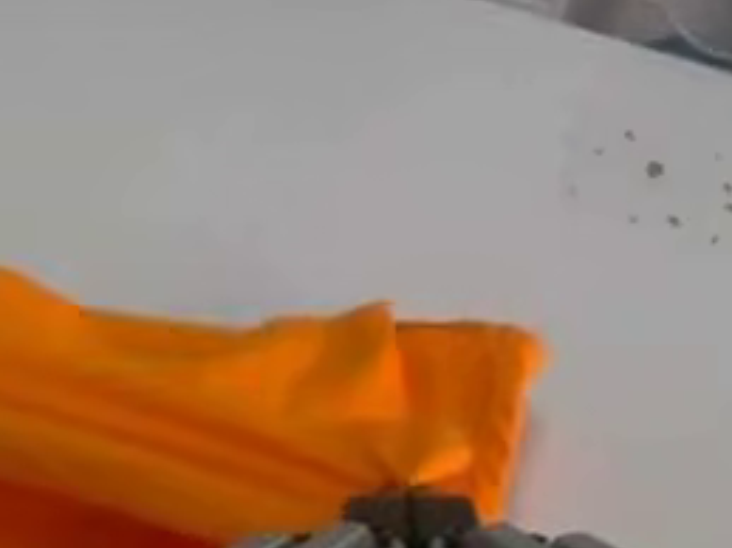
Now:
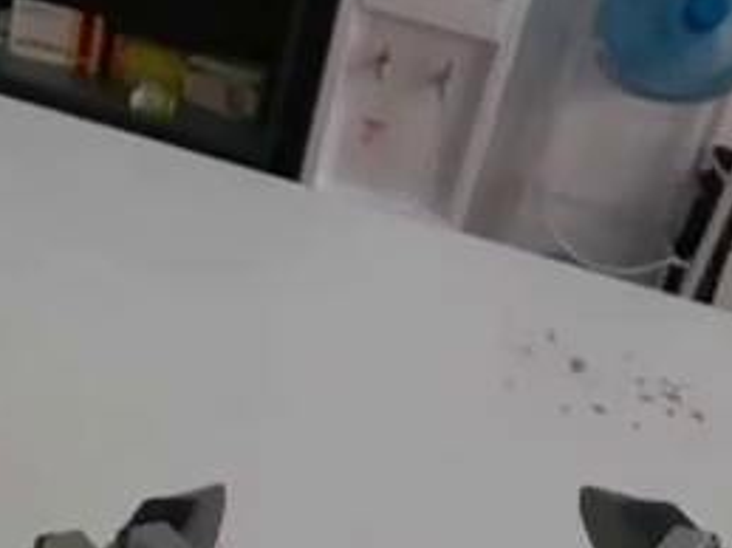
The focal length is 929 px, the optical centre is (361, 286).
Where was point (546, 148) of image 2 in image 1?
out of view
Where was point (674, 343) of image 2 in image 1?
out of view
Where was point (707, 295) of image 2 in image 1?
out of view
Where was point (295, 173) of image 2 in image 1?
out of view
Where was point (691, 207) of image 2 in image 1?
out of view
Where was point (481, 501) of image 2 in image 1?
[525, 324]
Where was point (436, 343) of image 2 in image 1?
[495, 145]
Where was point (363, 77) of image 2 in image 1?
out of view
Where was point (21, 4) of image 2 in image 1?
out of view
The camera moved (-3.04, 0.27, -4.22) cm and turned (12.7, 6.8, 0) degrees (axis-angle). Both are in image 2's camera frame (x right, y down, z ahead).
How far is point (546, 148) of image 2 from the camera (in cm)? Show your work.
Match in image 1: out of view, so can't triangulate
Estimated depth ≈ 191.8 cm
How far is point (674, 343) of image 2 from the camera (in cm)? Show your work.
Match in image 1: out of view, so can't triangulate
Estimated depth ≈ 58.6 cm
